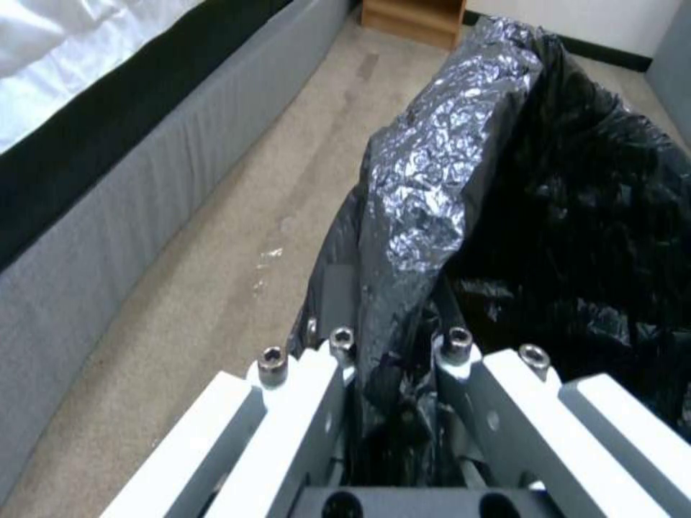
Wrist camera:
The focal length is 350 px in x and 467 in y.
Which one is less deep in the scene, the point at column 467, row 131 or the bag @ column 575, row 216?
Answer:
The point at column 467, row 131
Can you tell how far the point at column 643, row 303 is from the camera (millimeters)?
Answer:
189 mm
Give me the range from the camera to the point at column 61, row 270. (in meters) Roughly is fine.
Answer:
0.43 m
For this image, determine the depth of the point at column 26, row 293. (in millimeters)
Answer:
390 mm
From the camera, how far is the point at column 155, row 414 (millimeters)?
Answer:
486 mm
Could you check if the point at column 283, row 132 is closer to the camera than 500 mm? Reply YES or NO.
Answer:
NO
